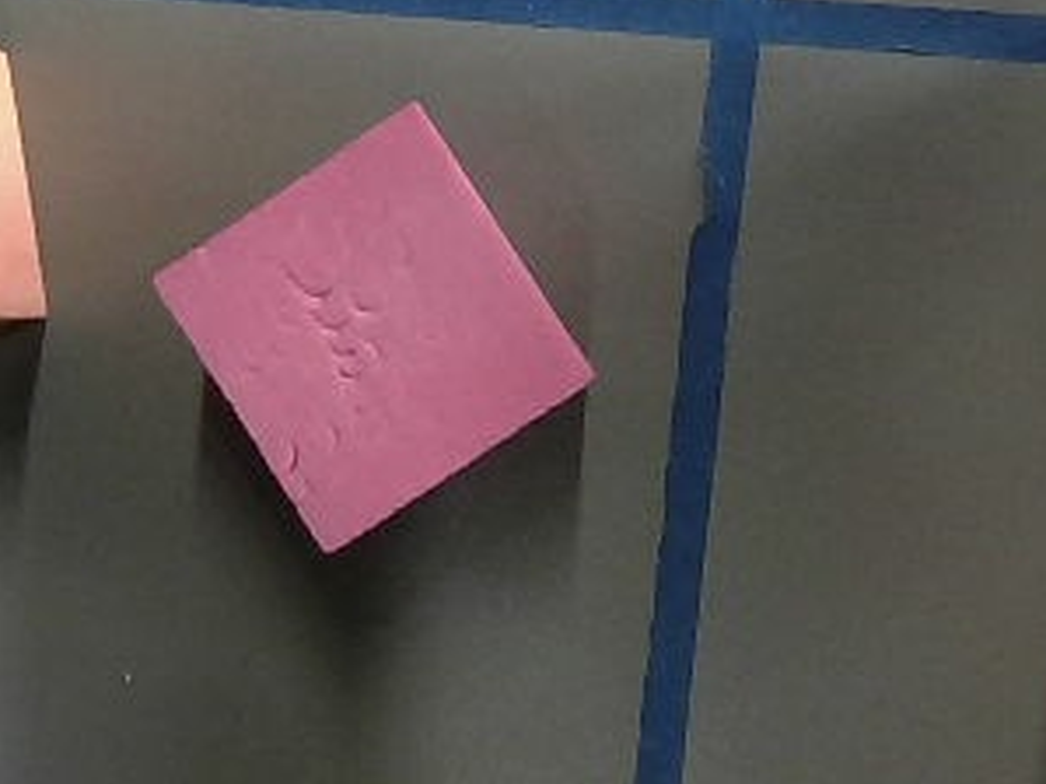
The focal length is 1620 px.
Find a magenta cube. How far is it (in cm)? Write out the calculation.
Location: (372, 323)
Edge pixels: (281, 189), (465, 471)
Apparent span = √((465 - 281)² + (471 - 189)²) = 337 px
Real span ≈ 6.2 cm
Depth = focal length × real span / apparent span = 1620 × 6.2 / 337 = 29.8 cm
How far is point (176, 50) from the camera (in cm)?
35.8
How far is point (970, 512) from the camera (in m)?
0.341
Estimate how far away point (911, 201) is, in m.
0.340
